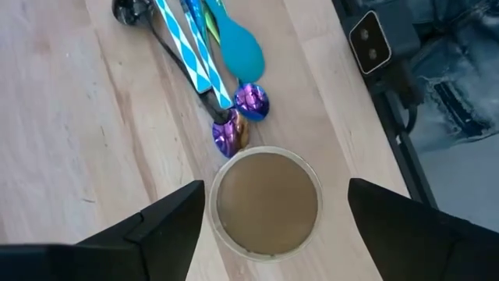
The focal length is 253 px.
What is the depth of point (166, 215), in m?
0.07
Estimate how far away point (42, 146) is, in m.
0.24
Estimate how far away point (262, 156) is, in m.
0.12
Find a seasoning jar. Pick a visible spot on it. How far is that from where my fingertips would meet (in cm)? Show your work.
Where the fingertips would meet: at (275, 187), depth ≈ 11.0 cm
Seasoning jar: at (266, 200), depth ≈ 12.1 cm
Ahead = object depth - fingertip depth = 12.1 - 11.0 = 1.1 cm
Right of the fingertips ≈ -0.3 cm
Down from the fingertips ≈ 0.9 cm
Straight-line distance = √(ahead² + right² + down²) = √(1.1² + (-0.3)² + 0.9²) = 1.5 cm
